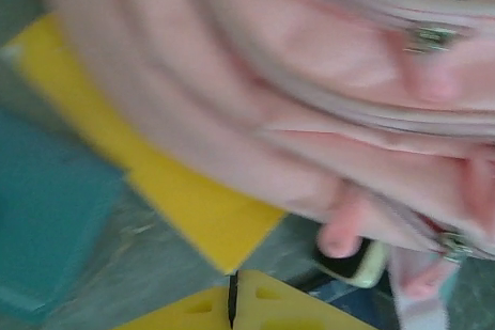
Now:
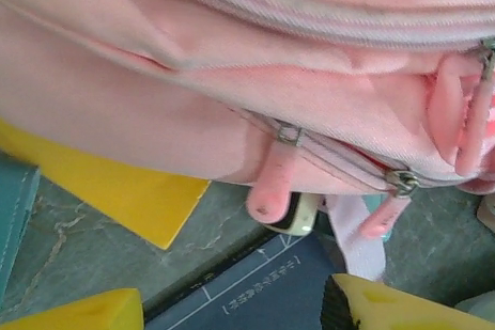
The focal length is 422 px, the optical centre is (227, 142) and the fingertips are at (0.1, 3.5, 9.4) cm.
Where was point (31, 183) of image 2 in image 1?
[115, 185]
